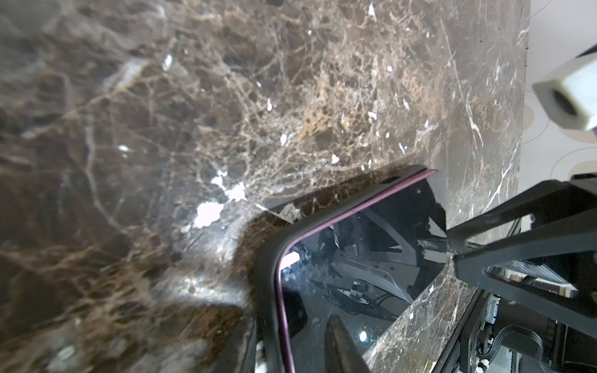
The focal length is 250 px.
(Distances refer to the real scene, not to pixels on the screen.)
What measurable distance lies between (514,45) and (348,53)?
40.6cm

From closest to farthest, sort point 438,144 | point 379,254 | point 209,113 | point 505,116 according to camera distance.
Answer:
point 209,113, point 379,254, point 438,144, point 505,116

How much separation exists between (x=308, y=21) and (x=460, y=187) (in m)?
0.23

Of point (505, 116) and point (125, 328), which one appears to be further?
point (505, 116)

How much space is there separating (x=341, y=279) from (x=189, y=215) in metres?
0.07

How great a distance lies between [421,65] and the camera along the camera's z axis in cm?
18.2

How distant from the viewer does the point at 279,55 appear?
98 millimetres

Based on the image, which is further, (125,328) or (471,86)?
(471,86)

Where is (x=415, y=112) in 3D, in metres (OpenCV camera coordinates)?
(0.082, -0.048, 0.181)

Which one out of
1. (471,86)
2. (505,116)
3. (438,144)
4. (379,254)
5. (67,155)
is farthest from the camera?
(505,116)

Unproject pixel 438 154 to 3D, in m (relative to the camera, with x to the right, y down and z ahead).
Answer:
(0.116, -0.025, 0.215)

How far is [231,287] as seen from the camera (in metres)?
0.09

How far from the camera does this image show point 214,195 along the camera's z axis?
0.274 feet

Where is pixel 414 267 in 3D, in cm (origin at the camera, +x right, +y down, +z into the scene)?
(7.1, 4.7, 15.7)

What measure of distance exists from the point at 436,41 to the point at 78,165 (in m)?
0.23

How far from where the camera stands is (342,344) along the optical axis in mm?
77

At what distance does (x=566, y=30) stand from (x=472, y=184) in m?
0.41

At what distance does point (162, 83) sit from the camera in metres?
0.07

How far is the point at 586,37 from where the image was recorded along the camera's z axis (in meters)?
0.45

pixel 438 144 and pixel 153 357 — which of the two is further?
pixel 438 144

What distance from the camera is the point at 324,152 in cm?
12.0

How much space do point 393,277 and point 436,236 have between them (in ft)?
0.19

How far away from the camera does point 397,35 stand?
0.16 m
